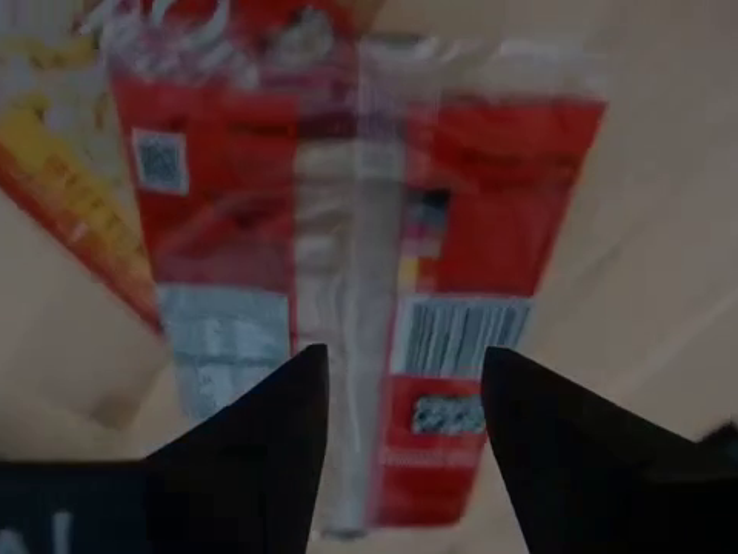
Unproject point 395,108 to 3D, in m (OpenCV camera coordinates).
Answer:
(0.005, -0.032, 0.095)

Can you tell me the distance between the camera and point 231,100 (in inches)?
3.76

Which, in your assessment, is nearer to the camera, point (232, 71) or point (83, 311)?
point (232, 71)

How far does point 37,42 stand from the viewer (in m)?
0.101

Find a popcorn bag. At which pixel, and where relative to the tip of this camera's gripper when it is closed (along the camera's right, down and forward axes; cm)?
(362, 293), offset (-1.1, -1.6, 0.5)

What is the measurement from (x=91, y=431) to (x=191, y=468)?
13.8 centimetres

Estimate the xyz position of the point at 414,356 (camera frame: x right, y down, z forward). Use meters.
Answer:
(0.011, 0.019, 0.122)

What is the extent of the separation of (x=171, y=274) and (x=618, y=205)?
0.379ft

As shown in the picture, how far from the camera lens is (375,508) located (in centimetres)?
14.9

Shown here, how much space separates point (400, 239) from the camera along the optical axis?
4.21 inches

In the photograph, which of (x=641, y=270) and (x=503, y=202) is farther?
(x=641, y=270)

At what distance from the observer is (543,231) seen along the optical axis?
0.106 m

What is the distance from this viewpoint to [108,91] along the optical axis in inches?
4.00

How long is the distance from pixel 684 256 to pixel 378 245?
3.63 inches

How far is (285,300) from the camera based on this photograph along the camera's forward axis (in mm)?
116

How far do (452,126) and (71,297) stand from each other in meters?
0.121

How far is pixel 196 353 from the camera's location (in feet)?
0.411

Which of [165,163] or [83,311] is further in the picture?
[83,311]
